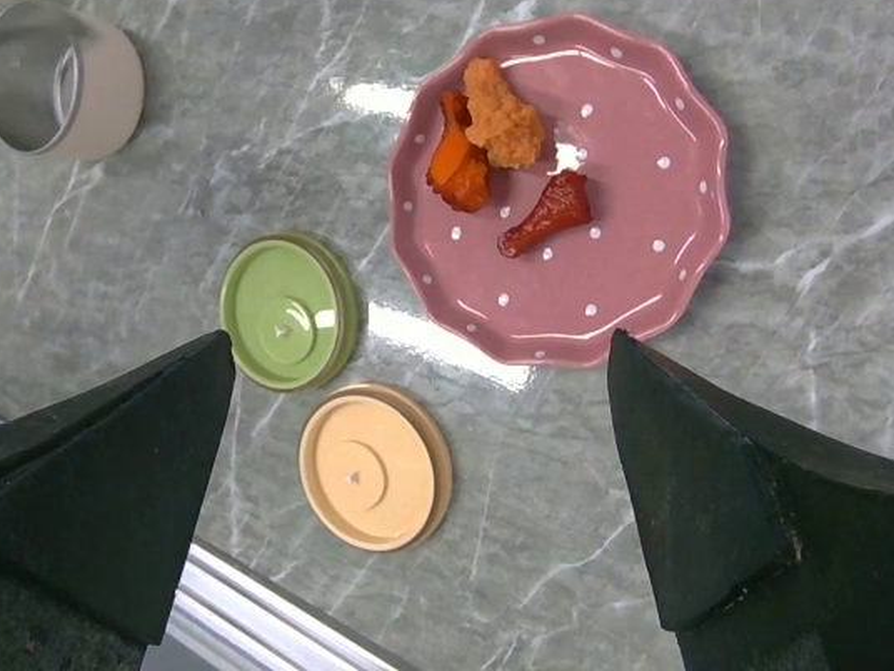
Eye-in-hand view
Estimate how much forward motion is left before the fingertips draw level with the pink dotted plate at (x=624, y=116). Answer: Roughly 21.2 cm.
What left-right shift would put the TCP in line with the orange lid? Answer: Left 3.6 cm.
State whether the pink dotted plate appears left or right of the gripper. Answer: Right.
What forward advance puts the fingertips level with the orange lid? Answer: Roughly 9.5 cm.
